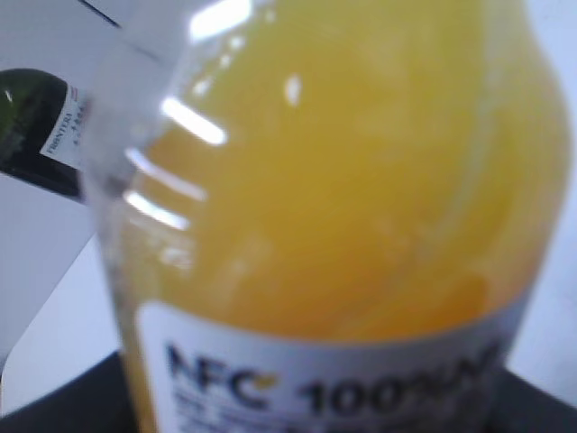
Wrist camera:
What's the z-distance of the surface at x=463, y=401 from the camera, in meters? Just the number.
0.072
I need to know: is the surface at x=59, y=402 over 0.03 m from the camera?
Yes.
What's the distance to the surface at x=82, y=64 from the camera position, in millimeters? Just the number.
395
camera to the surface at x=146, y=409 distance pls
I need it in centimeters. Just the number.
7.5
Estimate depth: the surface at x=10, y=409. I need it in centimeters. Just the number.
43.8
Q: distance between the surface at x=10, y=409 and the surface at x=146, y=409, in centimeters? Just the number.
47.3
